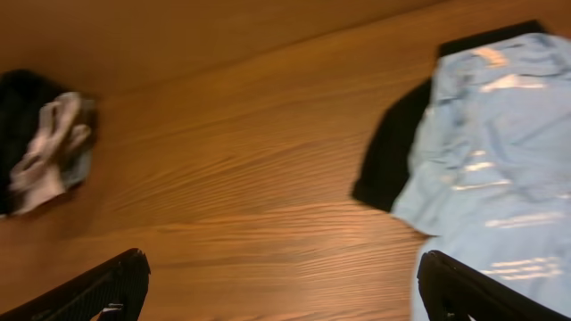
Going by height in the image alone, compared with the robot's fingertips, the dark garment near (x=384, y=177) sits higher.
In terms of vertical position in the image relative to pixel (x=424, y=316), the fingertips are further up.
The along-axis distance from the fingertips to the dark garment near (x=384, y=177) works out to 33.8 centimeters.
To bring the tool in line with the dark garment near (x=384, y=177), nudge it right.
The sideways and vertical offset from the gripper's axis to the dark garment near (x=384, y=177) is 16.0 centimeters to the right and 14.8 centimeters down.
